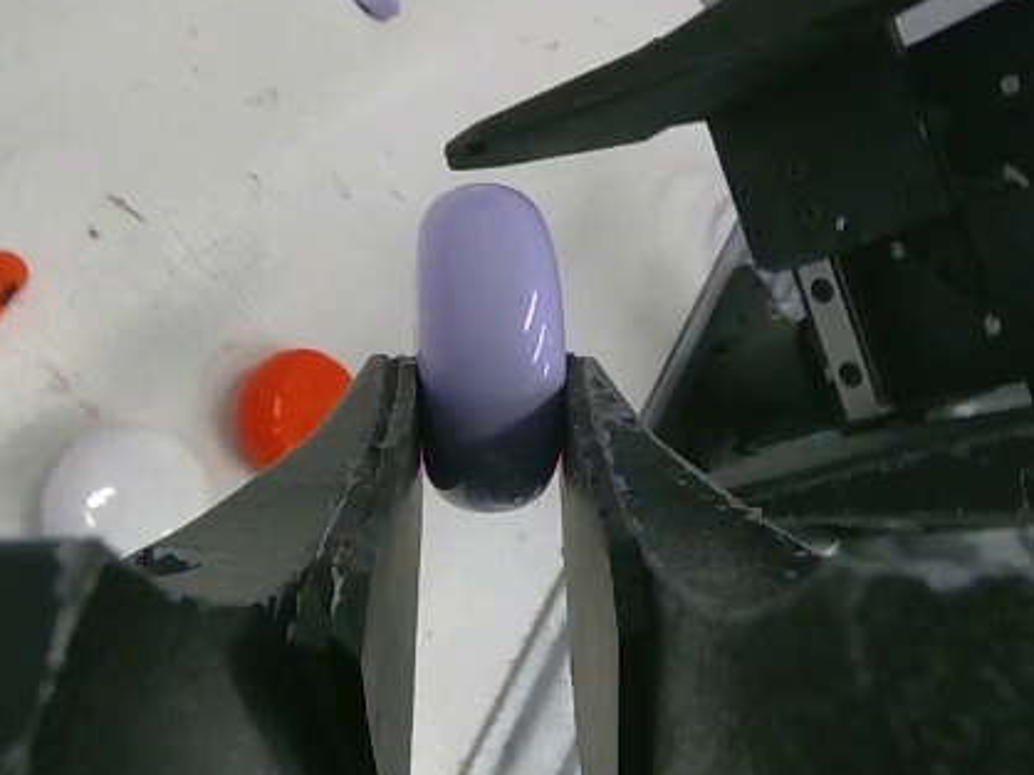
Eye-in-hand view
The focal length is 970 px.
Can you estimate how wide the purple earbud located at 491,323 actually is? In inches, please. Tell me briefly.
Something like 0.8 in.

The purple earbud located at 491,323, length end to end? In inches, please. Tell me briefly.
Around 1.8 in, longest side.

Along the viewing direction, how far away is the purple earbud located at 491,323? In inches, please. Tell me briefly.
It's about 5.0 in away.

